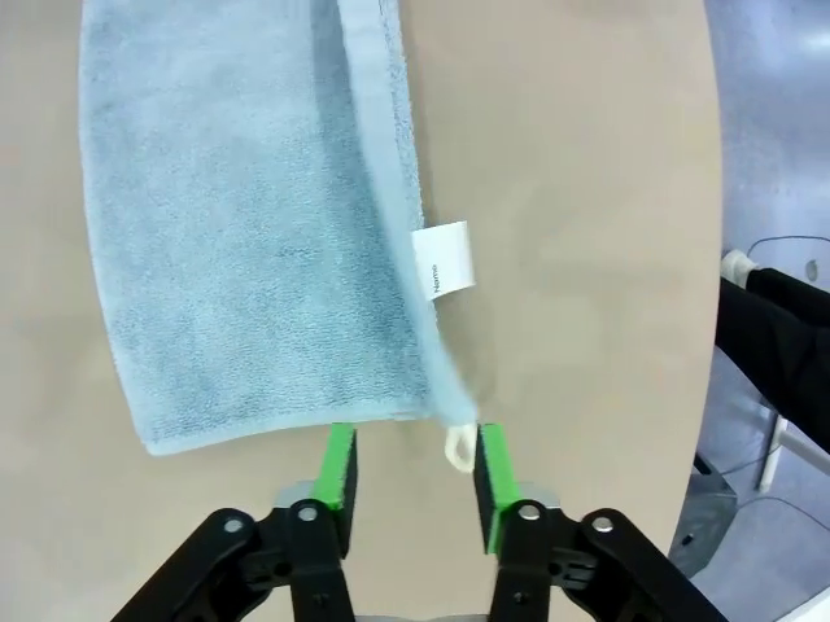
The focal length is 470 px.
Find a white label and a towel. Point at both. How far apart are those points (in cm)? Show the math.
White label: at (442, 259), depth ≈ 21.5 cm
Towel: at (248, 220), depth ≈ 20.3 cm
Difference across the image ≈ 9.1 cm
Depth difference = 21.5 - 20.3 = 1.2 cm
Distance = √(difference across the image² + depth difference²) = √(9.1² + 1.2²) = 9.2 cm
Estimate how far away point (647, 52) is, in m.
0.203
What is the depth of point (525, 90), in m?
0.203
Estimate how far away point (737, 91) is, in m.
1.078
